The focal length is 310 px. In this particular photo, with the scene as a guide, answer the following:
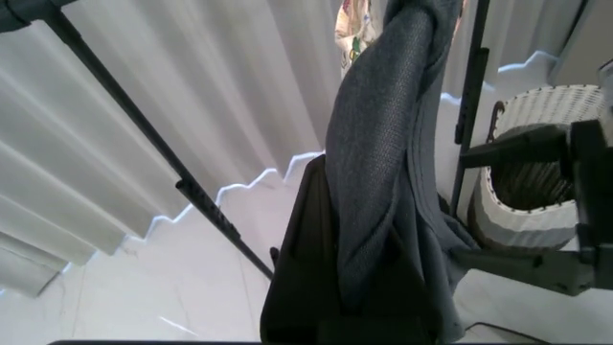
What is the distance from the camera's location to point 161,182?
144.1 cm

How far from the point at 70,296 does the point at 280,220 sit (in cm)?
105.8

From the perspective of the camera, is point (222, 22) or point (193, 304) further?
point (193, 304)

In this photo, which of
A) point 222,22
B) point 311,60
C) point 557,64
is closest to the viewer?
point 222,22

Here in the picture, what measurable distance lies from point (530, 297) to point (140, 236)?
164.4cm

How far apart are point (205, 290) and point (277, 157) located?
2.241 feet

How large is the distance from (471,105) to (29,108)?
1.38 metres

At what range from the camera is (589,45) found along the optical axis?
133.7cm

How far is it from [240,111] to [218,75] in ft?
0.61

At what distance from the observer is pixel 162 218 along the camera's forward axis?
5.217 ft

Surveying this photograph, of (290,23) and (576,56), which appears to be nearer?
(290,23)

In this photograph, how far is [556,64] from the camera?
1.51m

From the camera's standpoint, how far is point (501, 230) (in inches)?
35.45

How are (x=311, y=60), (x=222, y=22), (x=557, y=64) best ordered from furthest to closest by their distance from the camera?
(x=557, y=64) → (x=311, y=60) → (x=222, y=22)

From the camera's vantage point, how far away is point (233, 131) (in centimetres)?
139.0

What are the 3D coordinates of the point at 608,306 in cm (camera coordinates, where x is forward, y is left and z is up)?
(93.9, -92.5, -40.0)

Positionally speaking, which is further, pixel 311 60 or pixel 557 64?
pixel 557 64

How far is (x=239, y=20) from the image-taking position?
3.543 ft

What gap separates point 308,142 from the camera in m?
1.57

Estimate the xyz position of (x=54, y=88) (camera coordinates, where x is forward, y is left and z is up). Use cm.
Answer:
(102.3, 83.4, 28.7)

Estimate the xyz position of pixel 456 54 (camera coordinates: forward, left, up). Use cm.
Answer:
(144.5, -71.5, 56.5)

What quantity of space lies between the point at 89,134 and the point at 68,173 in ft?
0.67

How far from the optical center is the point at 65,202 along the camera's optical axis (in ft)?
4.27
